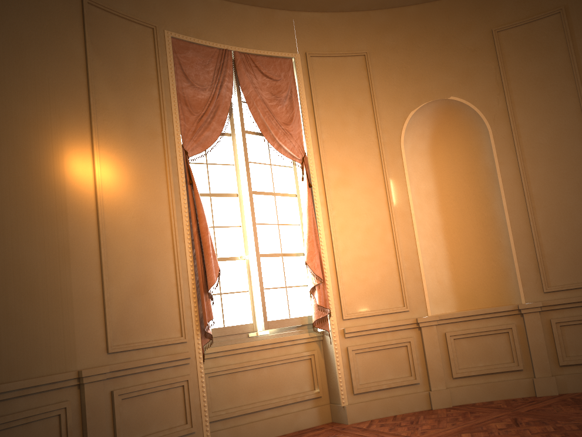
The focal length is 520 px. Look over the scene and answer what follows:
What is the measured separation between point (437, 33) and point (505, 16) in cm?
72

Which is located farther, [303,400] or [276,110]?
[276,110]

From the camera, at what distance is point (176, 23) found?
497 centimetres

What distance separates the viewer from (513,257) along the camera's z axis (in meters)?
5.14

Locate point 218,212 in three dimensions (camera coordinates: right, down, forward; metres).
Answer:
(-0.69, -0.05, 5.00)

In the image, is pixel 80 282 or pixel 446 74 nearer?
pixel 80 282

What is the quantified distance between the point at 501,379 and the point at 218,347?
2770 mm

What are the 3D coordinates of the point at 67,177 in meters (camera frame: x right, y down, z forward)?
(-1.59, -0.29, 3.82)

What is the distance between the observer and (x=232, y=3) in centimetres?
539

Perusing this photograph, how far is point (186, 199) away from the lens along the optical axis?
15.1 ft

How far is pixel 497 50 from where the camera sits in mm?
5476

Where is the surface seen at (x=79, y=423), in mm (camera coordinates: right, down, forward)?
(-1402, 1360, 3468)

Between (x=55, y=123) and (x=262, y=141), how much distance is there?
2.06 metres

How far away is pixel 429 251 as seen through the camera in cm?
561

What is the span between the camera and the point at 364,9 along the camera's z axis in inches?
227

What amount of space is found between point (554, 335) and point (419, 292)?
4.39ft

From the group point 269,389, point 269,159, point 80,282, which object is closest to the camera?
point 80,282

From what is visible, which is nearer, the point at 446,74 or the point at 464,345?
the point at 464,345

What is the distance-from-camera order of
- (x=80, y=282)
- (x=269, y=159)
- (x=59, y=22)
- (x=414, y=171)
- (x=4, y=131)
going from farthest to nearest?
1. (x=414, y=171)
2. (x=269, y=159)
3. (x=59, y=22)
4. (x=80, y=282)
5. (x=4, y=131)

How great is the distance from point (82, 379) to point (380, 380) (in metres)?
2.75

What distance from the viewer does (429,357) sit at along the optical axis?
16.5 feet

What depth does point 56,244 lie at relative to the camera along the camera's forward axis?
11.9 feet

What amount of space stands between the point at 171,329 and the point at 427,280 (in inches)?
108
